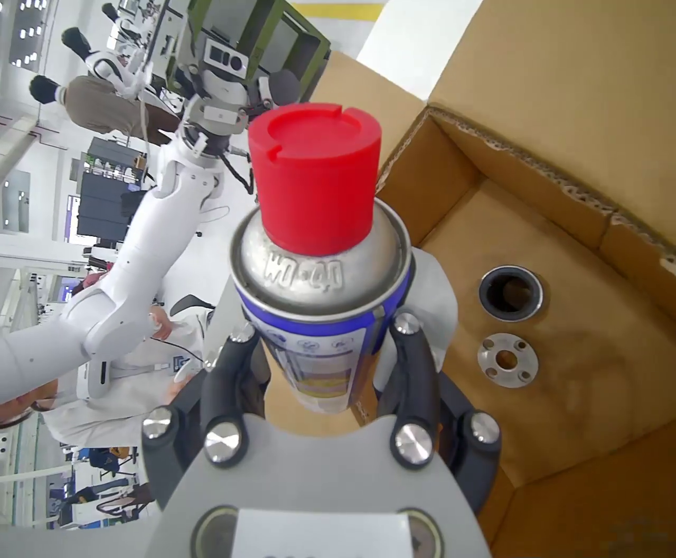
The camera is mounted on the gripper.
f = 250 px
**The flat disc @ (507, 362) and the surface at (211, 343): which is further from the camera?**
The flat disc @ (507, 362)

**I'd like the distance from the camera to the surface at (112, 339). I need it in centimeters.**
39.6 cm

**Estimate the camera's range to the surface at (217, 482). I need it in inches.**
2.0 in

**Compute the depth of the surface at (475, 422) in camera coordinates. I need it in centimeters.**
6.8 cm

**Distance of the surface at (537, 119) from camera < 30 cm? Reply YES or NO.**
YES

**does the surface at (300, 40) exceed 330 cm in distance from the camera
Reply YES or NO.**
NO

